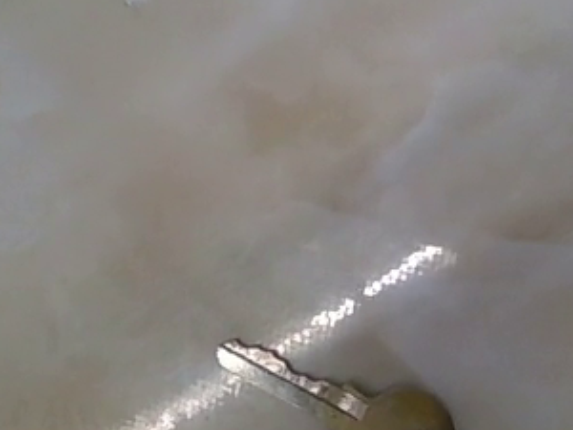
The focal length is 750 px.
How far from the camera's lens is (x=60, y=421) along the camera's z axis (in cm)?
14.2

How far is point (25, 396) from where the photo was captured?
0.144m

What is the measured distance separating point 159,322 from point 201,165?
28mm

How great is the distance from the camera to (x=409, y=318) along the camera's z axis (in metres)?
0.123

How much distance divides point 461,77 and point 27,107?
7.7cm

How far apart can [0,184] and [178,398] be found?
0.050m

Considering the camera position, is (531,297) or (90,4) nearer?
(531,297)

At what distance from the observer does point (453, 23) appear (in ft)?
0.398

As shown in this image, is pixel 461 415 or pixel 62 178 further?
pixel 62 178

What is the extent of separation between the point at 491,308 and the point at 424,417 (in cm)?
2.1

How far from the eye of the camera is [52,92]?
142 mm

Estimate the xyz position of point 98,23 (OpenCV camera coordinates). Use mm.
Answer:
(-32, -33, 139)

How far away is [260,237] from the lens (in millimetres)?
131

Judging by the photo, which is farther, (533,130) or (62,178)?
(62,178)

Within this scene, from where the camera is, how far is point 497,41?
0.391 ft

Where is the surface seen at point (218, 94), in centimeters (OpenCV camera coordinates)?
(-1.1, -2.0, 13.3)

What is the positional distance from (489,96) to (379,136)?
0.019 meters

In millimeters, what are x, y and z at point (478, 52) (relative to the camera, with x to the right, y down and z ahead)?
(31, -26, 120)

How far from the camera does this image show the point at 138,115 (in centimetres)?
13.7

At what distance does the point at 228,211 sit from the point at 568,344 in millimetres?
61

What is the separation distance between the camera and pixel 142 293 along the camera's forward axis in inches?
5.39
